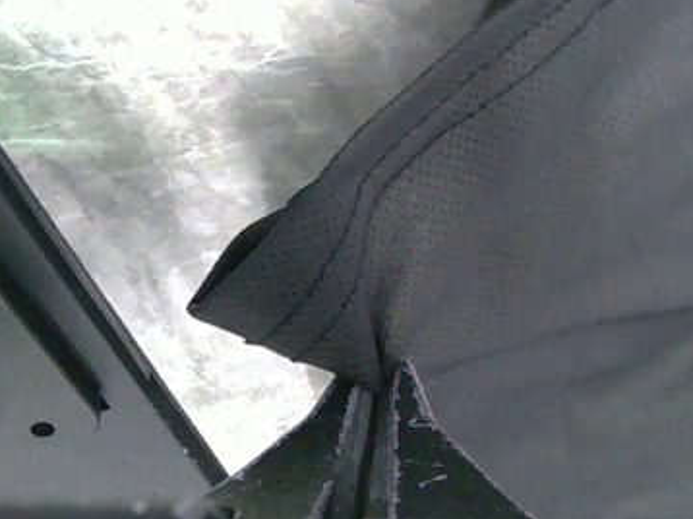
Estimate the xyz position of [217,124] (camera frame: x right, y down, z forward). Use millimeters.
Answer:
(-29, -31, 180)

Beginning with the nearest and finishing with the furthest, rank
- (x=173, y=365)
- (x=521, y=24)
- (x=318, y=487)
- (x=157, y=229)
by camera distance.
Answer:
(x=318, y=487) → (x=521, y=24) → (x=157, y=229) → (x=173, y=365)

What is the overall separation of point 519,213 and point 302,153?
0.06m

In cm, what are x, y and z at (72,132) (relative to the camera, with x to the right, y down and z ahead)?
(-6.1, -2.8, 17.5)

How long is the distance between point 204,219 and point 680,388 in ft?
0.56

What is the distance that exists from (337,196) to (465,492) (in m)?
0.07

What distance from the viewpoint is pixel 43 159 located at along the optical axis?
7.01 inches

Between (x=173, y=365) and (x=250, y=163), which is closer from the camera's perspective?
(x=250, y=163)

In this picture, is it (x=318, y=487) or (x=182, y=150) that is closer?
(x=318, y=487)

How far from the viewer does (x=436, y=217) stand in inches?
6.29

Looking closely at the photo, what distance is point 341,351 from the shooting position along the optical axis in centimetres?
14.5

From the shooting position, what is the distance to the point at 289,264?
0.467ft

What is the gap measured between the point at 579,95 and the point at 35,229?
5.22 inches

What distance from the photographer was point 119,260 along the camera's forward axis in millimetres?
197

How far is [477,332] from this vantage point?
0.21 meters

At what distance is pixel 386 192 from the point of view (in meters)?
0.15

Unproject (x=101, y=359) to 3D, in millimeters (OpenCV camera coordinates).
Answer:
(-67, 28, 214)

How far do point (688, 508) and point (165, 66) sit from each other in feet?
0.88

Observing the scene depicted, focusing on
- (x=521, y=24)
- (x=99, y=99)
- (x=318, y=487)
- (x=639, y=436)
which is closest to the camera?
(x=318, y=487)

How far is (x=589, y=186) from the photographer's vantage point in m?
0.19

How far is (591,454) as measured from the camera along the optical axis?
0.881ft

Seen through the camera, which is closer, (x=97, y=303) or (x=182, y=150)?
(x=182, y=150)

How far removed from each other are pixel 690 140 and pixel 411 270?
92 millimetres
